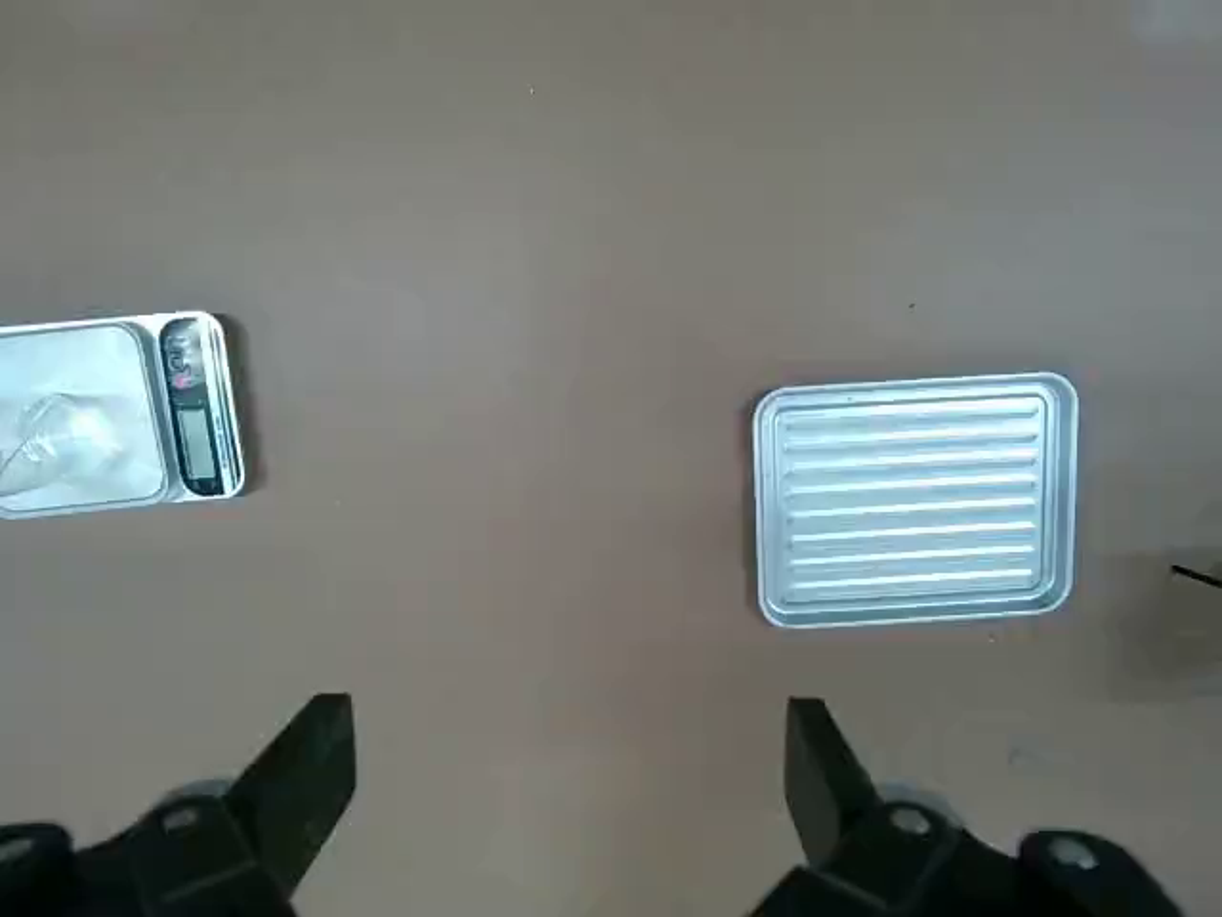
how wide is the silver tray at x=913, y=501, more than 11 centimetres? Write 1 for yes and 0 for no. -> 1
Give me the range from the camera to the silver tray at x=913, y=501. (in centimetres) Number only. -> 60.2
